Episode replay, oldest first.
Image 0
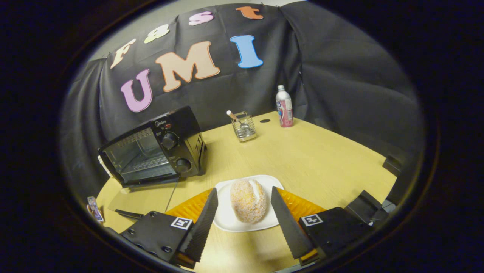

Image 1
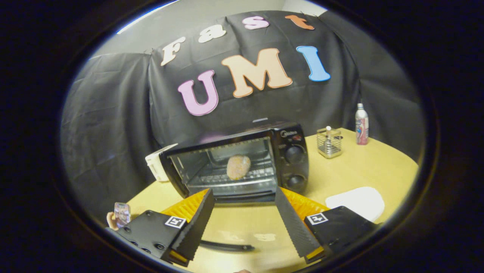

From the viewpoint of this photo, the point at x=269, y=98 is 25.6 in away.
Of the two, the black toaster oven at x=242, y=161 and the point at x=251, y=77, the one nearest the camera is the black toaster oven at x=242, y=161.
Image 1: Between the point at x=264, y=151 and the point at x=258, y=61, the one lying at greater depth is the point at x=258, y=61.
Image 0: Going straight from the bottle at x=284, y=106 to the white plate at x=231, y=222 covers 18.0 in.
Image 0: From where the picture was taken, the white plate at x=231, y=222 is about 6.6 in away.
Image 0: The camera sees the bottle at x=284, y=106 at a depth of 17.8 in.
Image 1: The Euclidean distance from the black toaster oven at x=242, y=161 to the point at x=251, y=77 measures 22.4 in.
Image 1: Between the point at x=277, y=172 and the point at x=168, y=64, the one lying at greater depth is the point at x=168, y=64.
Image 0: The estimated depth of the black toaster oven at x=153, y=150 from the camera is 17.0 in.
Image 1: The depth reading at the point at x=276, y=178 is 9.8 in.
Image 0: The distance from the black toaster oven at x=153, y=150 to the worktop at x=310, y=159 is 23.0 in.
